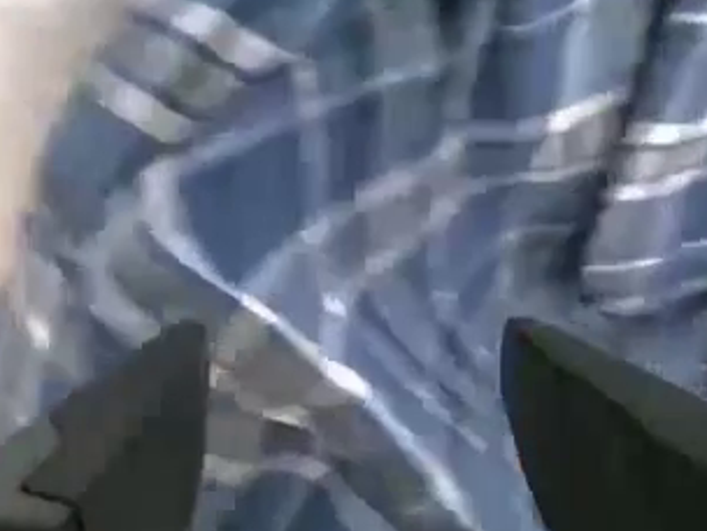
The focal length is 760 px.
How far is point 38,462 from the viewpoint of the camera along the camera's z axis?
2.47 inches

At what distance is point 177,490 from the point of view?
0.281 ft

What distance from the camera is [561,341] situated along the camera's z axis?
10.0 centimetres

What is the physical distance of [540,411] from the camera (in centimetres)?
9.7

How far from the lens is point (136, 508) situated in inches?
2.78

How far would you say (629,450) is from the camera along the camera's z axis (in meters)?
0.078

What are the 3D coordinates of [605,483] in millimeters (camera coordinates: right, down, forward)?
(27, 23, 83)

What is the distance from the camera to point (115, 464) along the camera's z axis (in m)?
0.064

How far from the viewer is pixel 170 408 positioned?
81mm

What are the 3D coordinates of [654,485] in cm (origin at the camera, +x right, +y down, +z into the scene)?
(2.8, 2.1, 7.4)

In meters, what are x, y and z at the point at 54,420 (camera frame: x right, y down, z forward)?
(-0.029, 0.015, 0.071)

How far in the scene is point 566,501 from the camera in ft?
0.300
